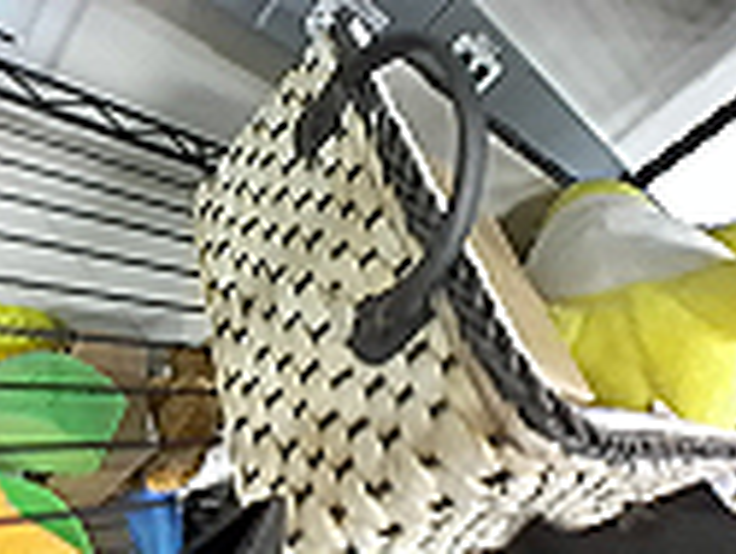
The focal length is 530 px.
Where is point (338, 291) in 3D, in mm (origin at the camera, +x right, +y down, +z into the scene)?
(-15, 7, 261)

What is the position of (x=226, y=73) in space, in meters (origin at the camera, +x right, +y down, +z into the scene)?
(-0.128, -0.184, 0.479)

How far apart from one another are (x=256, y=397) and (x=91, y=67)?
31.9 cm

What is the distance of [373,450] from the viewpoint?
0.23 m

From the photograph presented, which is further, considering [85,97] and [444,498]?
[85,97]

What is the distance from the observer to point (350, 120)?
27.8 centimetres

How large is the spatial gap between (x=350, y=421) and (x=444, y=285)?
0.257 ft

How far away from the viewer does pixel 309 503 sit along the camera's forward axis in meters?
0.25

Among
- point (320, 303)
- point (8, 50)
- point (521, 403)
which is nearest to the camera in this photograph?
point (521, 403)

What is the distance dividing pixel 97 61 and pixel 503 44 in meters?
0.36

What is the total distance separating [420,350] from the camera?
0.22m

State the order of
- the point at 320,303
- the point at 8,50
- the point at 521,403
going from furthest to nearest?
the point at 8,50
the point at 320,303
the point at 521,403

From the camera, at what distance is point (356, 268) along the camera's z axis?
255 millimetres

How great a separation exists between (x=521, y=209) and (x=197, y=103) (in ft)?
1.06

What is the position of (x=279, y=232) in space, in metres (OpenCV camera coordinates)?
(-0.051, -0.025, 0.304)

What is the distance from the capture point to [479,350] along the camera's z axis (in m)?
0.20

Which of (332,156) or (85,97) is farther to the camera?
(85,97)

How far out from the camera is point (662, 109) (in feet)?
2.44

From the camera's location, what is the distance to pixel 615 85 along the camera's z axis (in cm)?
67.6

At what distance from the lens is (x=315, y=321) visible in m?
0.27

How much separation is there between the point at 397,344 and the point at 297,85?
187 mm

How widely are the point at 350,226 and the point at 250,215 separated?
3.62 inches
